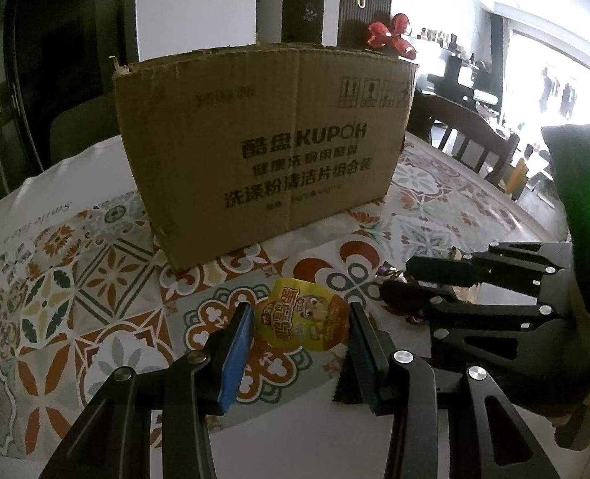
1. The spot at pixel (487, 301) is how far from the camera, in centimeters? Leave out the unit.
17.3
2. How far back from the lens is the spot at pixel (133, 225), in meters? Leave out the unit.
0.231
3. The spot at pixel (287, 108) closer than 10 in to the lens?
Yes
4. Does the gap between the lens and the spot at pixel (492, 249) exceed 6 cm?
Yes
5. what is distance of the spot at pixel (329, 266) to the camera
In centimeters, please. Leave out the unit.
20.1
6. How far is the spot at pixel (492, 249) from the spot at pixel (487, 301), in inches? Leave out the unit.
2.6
